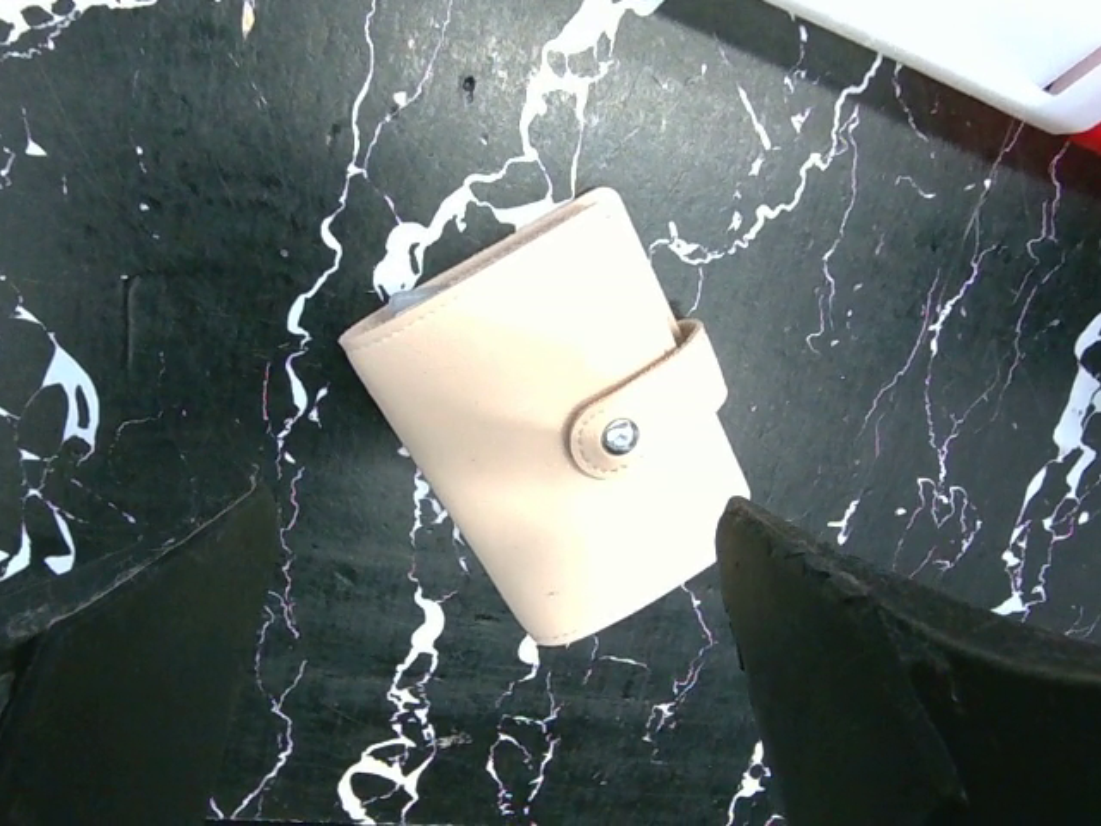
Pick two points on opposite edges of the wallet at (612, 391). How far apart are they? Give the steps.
Physical span ≈ 8.0 cm
Edges: (441, 502), (706, 331)
Apparent span = √((706 − 441)² + (502 − 331)²) = 315 px
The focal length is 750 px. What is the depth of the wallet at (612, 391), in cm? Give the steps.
Distance from the camera = focal length × physical span ÷ apparent span = 750 × 8.0 ÷ 315 = 19.0 cm
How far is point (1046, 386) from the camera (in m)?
0.232
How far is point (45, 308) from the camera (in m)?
0.177
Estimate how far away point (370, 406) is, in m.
0.198
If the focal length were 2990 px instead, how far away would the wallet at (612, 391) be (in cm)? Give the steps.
Distance from the camera = focal length × physical span ÷ apparent span = 2990 × 8.0 ÷ 315 = 75.9 cm
